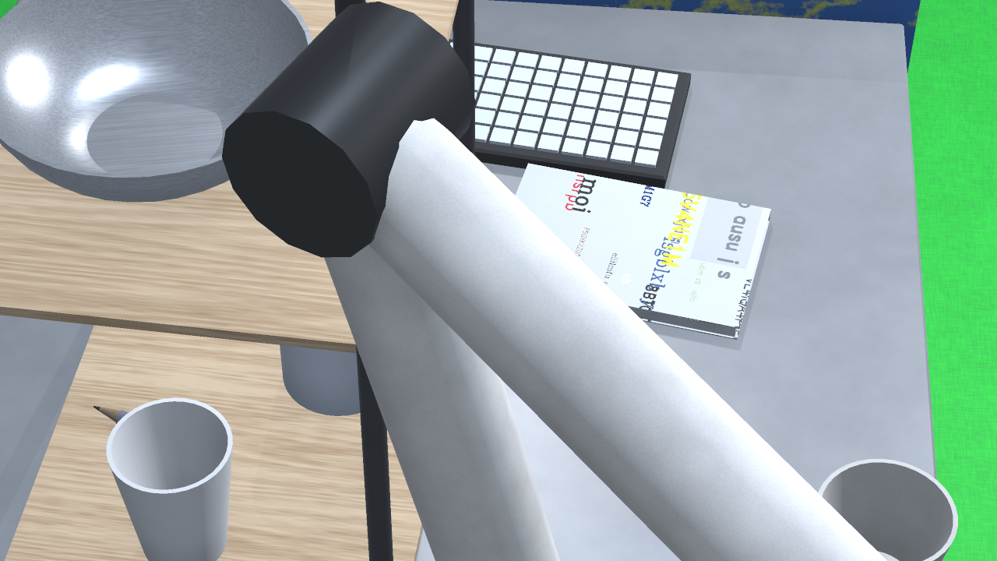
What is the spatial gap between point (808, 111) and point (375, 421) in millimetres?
688

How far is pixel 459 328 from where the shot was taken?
2.893 ft

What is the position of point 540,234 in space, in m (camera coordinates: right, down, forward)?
(0.017, -0.019, 0.879)

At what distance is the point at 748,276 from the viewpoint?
5.128 ft

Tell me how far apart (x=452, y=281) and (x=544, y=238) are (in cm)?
4.2

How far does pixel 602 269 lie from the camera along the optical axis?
5.143 ft

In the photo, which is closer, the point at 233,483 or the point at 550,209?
the point at 233,483

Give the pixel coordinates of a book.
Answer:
(656,245)

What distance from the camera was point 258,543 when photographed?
1.40 m

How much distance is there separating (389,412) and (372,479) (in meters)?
0.20

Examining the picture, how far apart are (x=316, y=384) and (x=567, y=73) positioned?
0.40 metres

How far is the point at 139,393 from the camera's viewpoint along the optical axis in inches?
58.60

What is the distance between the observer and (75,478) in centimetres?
143.4

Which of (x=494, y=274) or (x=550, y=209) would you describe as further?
(x=550, y=209)

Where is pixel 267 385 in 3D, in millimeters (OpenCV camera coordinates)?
(-161, 73, 1494)

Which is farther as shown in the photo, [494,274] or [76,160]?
[76,160]

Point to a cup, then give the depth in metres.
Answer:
(173, 461), 1.386 metres

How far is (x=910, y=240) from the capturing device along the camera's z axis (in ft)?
5.28

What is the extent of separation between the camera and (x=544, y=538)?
1.05 meters
